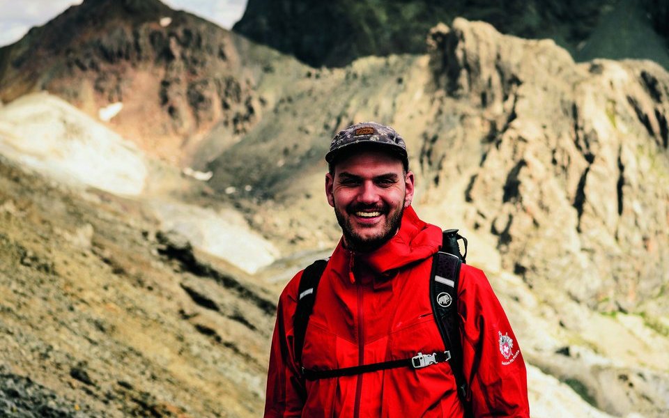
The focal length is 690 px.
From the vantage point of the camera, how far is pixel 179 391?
12914 mm

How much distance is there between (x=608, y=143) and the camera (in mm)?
61344

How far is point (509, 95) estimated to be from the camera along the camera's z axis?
216 feet

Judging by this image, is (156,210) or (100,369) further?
(156,210)

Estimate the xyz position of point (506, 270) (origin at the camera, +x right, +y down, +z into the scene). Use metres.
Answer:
(13.95, 4.99, 55.44)

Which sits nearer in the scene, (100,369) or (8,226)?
(100,369)

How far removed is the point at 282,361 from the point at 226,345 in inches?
600

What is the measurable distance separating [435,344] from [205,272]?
21.2 metres

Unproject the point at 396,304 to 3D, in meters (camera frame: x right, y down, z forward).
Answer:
(0.32, 0.48, 3.49)

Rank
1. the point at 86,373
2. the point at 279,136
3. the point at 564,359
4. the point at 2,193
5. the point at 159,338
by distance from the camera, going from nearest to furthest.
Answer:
the point at 86,373 < the point at 159,338 < the point at 2,193 < the point at 564,359 < the point at 279,136

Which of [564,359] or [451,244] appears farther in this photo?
[564,359]

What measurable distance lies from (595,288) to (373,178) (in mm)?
57253

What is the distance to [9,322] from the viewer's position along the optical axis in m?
10.5

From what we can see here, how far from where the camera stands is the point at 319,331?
3.60 meters

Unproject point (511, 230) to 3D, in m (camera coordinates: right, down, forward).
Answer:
(14.57, 1.75, 56.53)

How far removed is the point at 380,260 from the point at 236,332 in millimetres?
17047

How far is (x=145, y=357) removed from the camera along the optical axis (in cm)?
1362

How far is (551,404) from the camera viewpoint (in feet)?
68.2

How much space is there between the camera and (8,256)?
46.3 ft

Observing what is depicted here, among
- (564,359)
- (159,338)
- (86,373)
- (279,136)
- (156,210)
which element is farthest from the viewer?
(279,136)

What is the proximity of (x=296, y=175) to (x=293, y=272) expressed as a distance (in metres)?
30.1

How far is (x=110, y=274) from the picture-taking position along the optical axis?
701 inches

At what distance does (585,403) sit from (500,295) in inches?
877
